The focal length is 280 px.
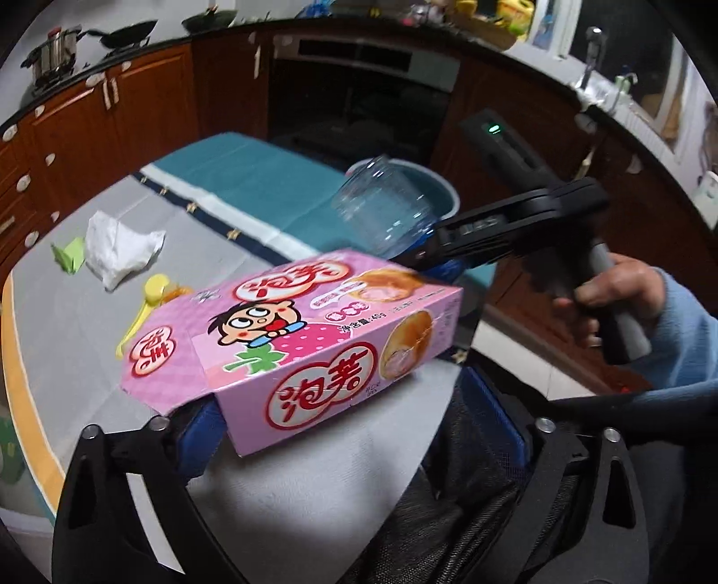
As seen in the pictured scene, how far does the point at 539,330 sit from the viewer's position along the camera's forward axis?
76.6 cm

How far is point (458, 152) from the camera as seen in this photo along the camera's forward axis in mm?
580

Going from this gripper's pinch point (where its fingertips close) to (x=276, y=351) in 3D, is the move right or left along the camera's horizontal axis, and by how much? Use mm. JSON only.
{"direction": "left", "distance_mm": 30}

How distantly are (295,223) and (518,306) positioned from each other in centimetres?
76.0

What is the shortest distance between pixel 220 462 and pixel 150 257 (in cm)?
22.7

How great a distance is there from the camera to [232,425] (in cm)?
9.0

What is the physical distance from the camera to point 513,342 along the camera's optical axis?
33.54 inches

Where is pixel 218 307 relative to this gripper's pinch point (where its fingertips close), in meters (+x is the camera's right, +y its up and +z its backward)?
(-0.073, 0.026, -0.010)

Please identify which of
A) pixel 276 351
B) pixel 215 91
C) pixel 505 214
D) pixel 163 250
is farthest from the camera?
pixel 215 91

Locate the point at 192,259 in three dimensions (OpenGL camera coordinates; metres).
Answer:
(-0.170, 0.035, -0.259)

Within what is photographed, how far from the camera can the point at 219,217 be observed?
0.306m

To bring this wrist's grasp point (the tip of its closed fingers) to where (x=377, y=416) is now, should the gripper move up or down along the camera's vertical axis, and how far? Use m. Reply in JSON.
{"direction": "down", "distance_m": 0.058}

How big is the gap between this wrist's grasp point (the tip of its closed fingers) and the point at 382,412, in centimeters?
8.6

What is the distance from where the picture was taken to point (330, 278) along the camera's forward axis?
0.166 m

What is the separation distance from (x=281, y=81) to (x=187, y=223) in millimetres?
708

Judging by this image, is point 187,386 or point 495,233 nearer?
point 187,386

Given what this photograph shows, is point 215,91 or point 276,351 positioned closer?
point 276,351

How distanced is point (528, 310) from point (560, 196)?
77.6cm

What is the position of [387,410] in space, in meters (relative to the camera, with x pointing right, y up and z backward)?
(0.027, -0.089, -0.194)

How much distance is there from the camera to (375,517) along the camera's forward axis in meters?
0.142

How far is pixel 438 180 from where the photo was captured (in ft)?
1.844

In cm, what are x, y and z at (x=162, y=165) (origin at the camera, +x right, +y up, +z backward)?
(-35.1, 23.6, -38.4)

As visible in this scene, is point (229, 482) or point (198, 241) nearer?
point (229, 482)

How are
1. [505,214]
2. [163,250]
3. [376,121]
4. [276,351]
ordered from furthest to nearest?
[376,121], [163,250], [505,214], [276,351]

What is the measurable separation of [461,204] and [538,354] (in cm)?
62.7

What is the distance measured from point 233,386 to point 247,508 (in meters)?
0.125

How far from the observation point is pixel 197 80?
0.806 meters
